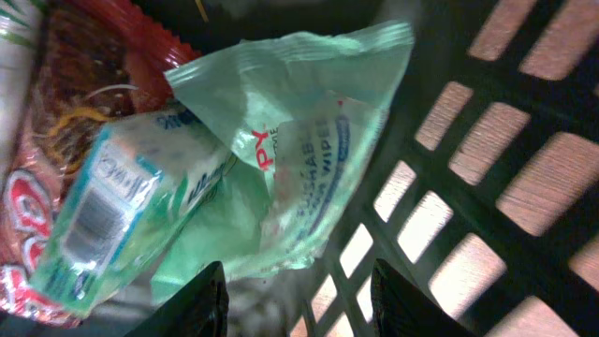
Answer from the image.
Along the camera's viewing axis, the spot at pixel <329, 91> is 0.100 meters out.
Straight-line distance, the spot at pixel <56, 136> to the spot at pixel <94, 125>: 0.014 meters.
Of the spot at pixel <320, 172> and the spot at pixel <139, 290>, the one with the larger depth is the spot at pixel <139, 290>.
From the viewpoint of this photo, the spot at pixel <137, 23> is 0.101 meters away.
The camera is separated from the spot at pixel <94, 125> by 0.104 meters.
